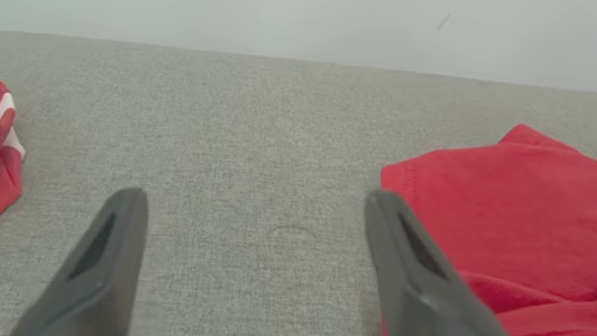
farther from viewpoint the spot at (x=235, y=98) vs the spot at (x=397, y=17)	spot at (x=397, y=17)
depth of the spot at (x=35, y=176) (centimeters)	26.9
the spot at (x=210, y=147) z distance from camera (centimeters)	31.2
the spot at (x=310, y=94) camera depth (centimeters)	39.7
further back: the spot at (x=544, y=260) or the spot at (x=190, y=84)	spot at (x=190, y=84)
